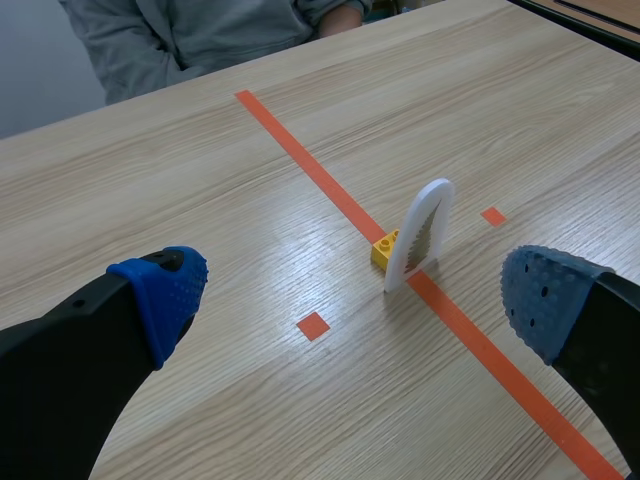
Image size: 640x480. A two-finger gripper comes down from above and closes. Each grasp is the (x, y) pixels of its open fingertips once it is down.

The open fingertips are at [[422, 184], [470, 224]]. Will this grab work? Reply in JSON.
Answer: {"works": true}

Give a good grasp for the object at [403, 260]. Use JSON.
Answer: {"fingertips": [[386, 231], [464, 199]]}

